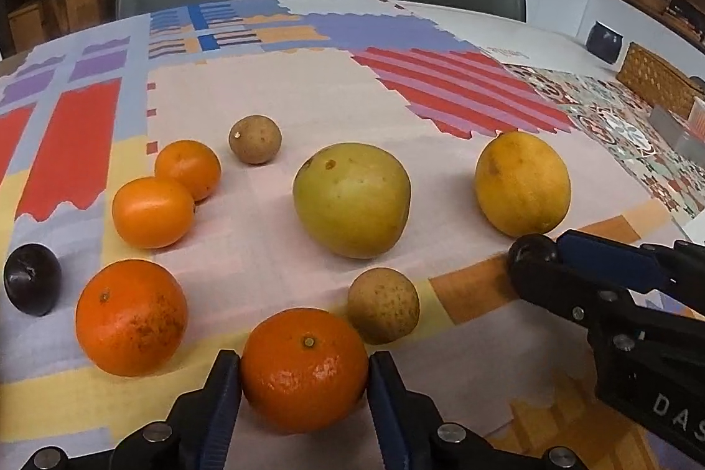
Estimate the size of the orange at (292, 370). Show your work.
Physical size ~ 3.8 cm
Edge pixels: (240, 370), (367, 370)
Size in pixels = 367 - 240 = 127 px
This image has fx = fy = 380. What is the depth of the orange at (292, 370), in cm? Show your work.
Distance from the camera = focal length * physical size / size in pixels = 380 * 3.8 / 127 = 11.4 cm
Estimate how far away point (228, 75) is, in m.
0.291
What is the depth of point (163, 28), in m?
0.396
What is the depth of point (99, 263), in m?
0.162
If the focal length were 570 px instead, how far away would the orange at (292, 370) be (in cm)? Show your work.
Distance from the camera = focal length * physical size / size in pixels = 570 * 3.8 / 127 = 17.1 cm
